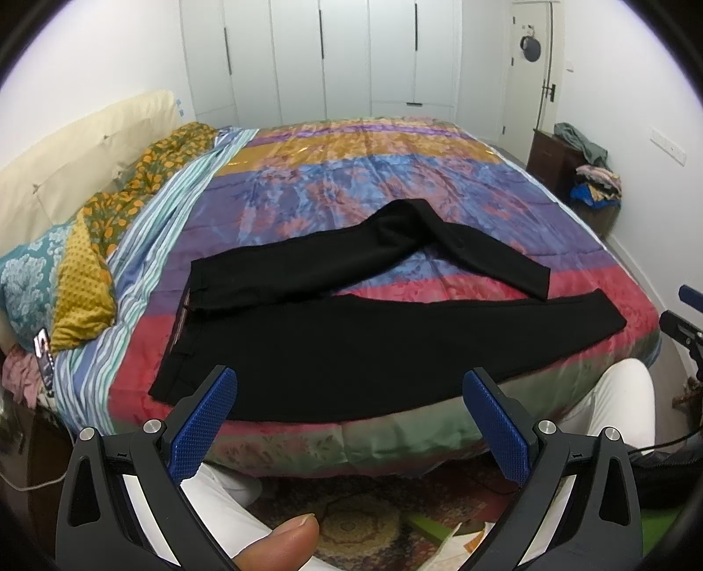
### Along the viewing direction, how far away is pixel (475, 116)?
I'd estimate 227.5 cm.

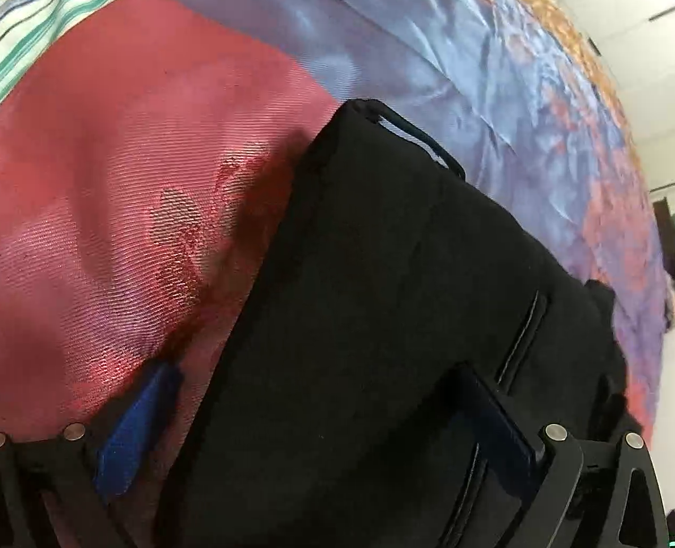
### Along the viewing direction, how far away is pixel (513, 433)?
I'd estimate 6.7 cm.

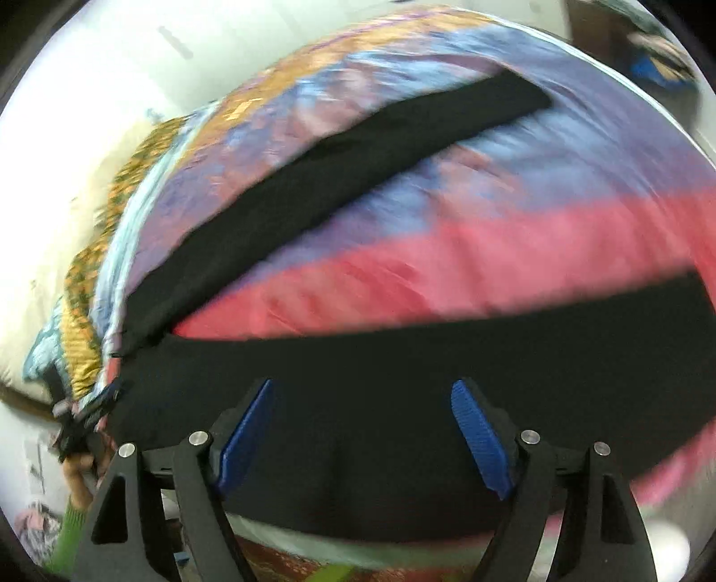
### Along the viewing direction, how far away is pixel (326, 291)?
I'd estimate 24.6 cm.

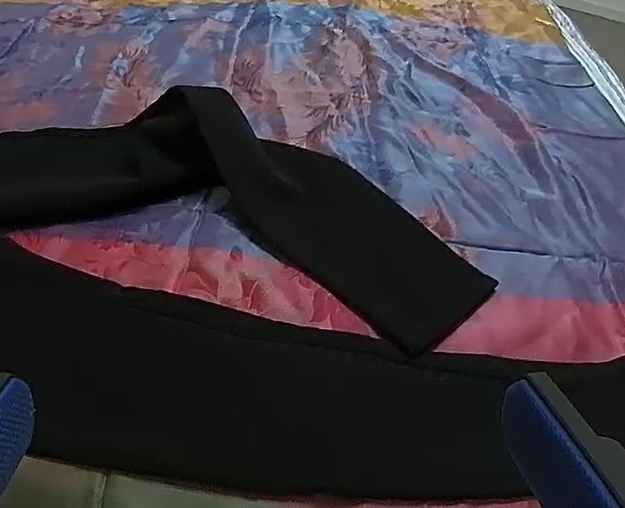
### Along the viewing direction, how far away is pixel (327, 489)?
I'd estimate 34.7 cm.

